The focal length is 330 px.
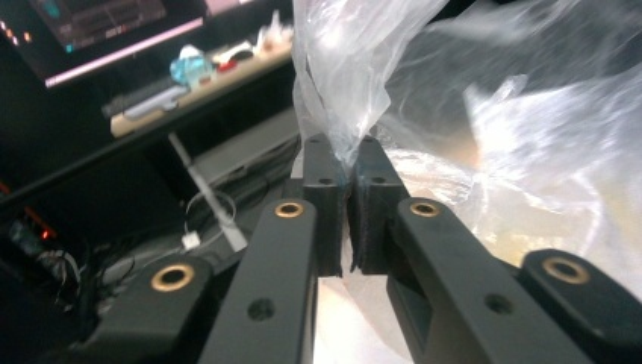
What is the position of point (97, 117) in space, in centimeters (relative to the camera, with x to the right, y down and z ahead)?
(-97.8, -28.4, 142.4)

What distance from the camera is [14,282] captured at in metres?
1.097

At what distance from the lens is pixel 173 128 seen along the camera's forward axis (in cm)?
88.9

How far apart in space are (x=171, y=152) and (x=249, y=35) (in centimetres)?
60.5

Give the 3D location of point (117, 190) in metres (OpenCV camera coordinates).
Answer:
(-0.943, 0.035, 1.508)

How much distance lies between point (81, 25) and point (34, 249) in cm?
94.8

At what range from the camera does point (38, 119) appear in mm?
1370

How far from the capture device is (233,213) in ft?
5.403

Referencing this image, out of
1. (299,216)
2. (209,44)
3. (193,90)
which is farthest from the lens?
(209,44)

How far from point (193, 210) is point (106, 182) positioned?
392mm

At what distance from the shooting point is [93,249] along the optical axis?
5.447 feet

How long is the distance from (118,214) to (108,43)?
80.2cm

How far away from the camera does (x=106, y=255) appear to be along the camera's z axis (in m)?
1.680

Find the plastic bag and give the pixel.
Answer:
(356, 91)

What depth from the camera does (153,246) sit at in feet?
5.371

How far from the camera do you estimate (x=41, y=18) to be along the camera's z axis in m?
1.058

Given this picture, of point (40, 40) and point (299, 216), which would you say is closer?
point (299, 216)

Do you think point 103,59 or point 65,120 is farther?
point 65,120
